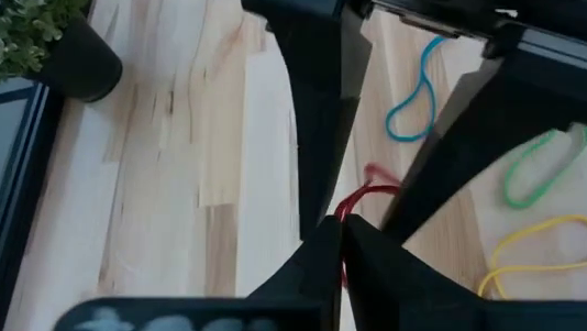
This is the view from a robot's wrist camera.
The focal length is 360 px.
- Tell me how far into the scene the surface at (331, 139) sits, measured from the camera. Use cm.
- About 10.8 centimeters from the camera.
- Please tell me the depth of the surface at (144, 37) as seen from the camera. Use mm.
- The surface at (144, 37) sits about 416 millimeters away.
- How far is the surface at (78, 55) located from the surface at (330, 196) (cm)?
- That's roughly 33.5 centimeters.
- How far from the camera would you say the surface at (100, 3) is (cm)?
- About 47.2 centimeters.
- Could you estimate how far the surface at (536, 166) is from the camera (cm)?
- About 22.9 centimeters.
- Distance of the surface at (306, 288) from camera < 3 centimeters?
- no
